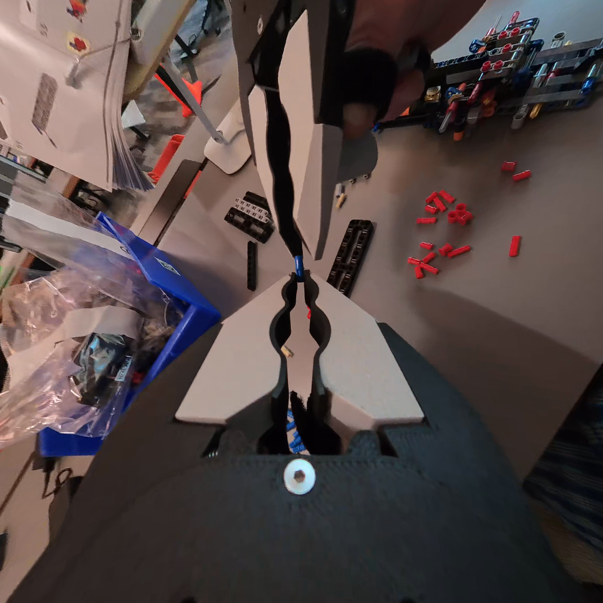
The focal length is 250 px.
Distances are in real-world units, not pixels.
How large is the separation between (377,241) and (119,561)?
0.250 meters

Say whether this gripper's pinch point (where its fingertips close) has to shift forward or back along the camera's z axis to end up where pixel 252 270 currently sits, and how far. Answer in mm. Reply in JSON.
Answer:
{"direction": "forward", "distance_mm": 167}

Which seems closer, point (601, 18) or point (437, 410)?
point (437, 410)

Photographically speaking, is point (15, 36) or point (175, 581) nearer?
point (175, 581)

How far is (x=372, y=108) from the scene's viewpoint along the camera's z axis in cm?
12.5

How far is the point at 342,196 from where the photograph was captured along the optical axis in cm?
27.8

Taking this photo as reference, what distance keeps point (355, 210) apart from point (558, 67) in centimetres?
18.1

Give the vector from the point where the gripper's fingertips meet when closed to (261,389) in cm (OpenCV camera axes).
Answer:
(-1.1, 4.0, -8.1)

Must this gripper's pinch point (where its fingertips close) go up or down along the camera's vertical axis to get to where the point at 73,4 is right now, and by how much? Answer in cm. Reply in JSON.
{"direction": "up", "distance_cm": 28.8}

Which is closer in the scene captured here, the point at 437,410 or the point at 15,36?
the point at 437,410

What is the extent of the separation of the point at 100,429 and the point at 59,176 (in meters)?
2.067

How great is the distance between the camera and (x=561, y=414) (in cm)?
14.8

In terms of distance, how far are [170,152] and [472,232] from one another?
8.465ft

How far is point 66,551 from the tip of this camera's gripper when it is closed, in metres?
0.129

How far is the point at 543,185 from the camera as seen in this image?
0.187 meters

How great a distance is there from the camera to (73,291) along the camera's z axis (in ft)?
1.063

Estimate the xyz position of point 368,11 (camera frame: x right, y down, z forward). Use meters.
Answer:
(0.030, -0.129, 0.112)

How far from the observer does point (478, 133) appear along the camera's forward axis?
224 mm

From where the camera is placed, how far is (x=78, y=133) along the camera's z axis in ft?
1.020

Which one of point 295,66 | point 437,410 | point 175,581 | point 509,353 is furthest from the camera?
point 509,353

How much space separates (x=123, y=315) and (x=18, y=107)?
0.277 m

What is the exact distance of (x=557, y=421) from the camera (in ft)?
0.485

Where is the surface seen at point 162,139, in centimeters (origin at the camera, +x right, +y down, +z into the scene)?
(-168.9, -196.0, 306.8)

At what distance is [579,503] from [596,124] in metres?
0.268

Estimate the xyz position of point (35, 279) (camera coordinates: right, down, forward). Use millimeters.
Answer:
(-375, -31, 356)

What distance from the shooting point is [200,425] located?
0.204 feet

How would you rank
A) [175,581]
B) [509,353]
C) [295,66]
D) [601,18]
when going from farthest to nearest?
[601,18] → [509,353] → [295,66] → [175,581]
